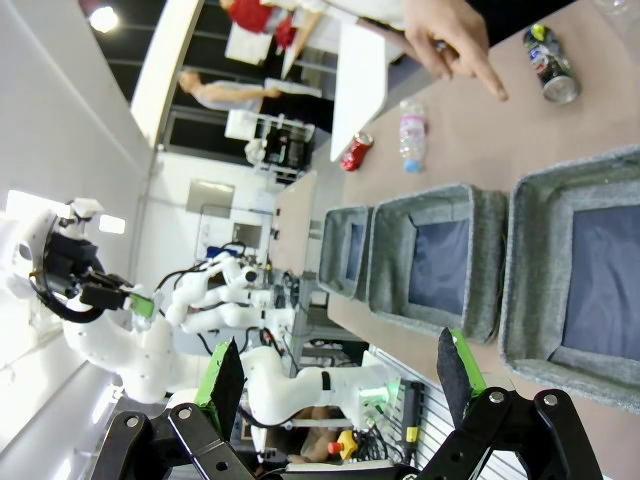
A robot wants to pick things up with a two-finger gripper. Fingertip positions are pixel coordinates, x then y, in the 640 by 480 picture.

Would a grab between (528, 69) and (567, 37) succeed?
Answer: Yes

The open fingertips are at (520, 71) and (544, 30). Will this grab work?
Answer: No

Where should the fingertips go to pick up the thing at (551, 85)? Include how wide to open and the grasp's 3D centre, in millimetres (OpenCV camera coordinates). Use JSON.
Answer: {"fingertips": [[535, 76], [571, 51]], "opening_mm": 74, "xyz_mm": [321, -252, 381]}

